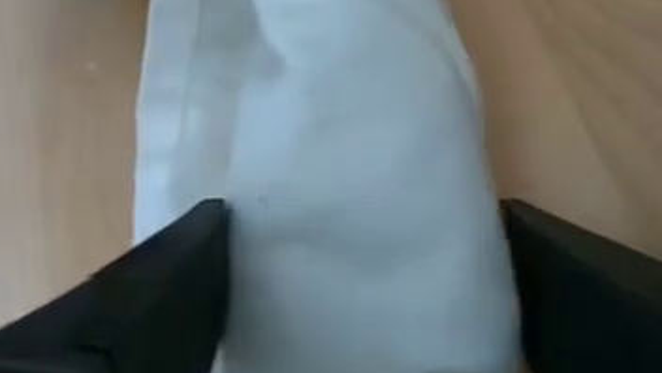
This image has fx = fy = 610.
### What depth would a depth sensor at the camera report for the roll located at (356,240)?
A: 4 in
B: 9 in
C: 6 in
A: 4 in

